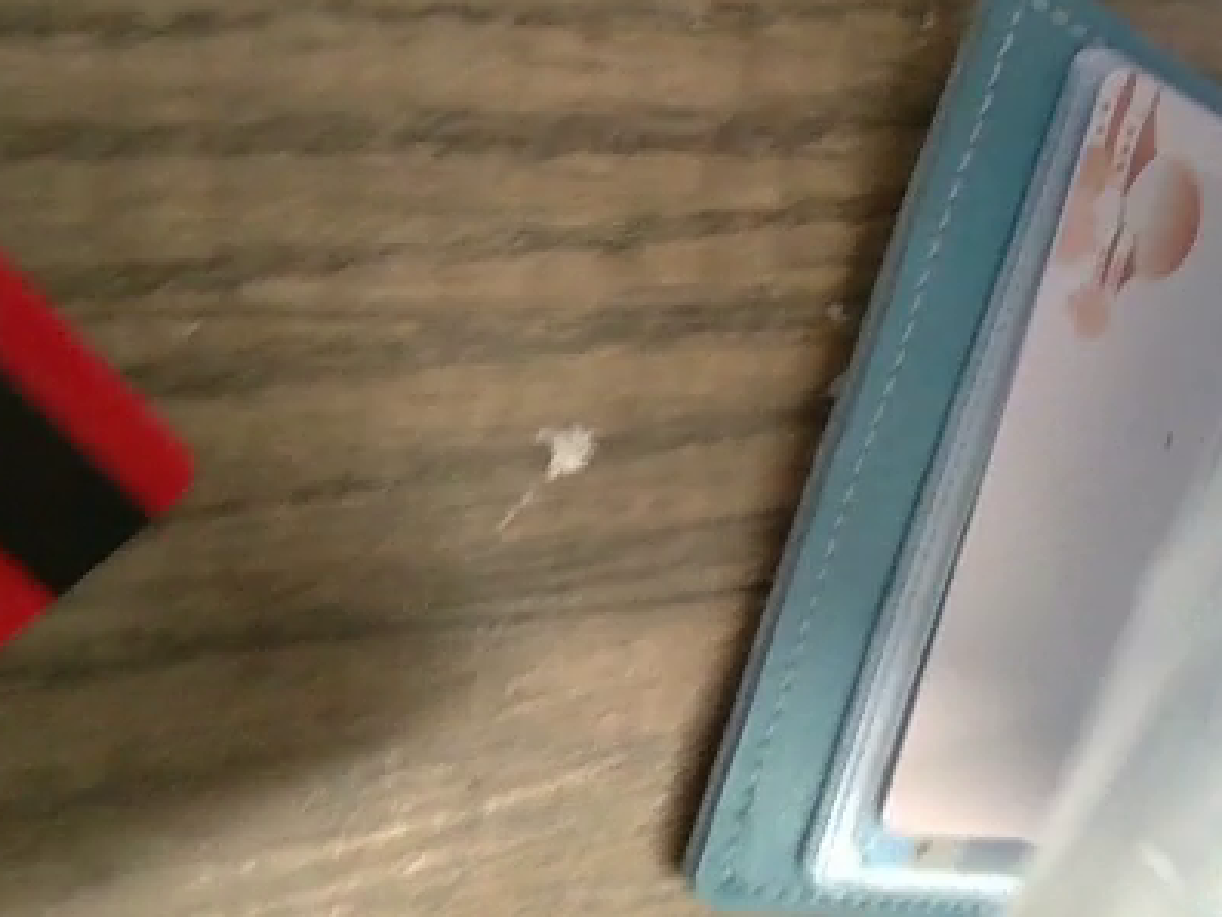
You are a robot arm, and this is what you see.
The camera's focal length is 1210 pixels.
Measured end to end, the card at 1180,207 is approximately 8.4 cm.
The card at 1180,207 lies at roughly 13.1 cm from the camera.
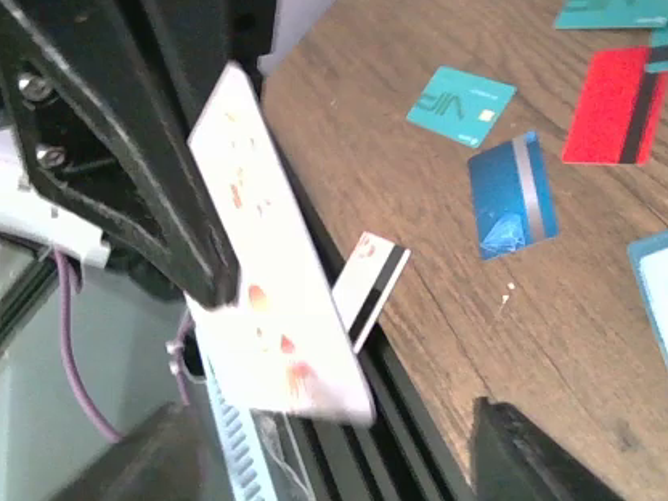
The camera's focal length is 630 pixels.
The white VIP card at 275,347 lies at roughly 11.3 cm from the camera.
